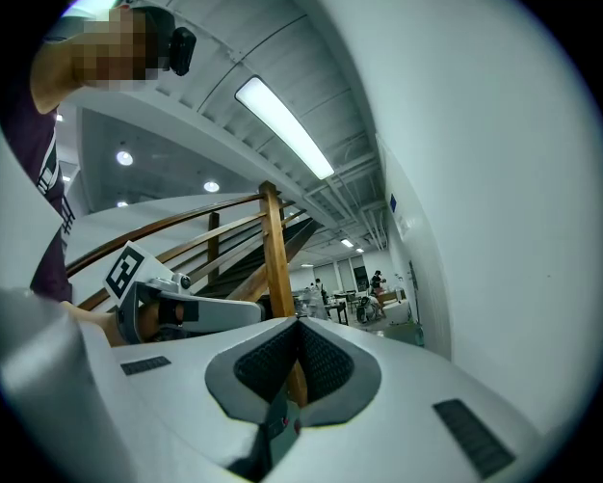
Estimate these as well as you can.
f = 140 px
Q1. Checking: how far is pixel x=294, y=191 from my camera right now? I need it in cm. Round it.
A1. 191 centimetres

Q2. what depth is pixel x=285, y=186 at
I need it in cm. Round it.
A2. 177 centimetres

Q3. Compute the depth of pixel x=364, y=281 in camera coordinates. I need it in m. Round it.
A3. 4.39 metres

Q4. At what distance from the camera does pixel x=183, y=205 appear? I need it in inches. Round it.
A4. 79 inches

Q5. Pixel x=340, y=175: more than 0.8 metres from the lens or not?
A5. Yep

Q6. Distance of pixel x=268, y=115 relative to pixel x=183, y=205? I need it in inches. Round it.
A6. 84 inches

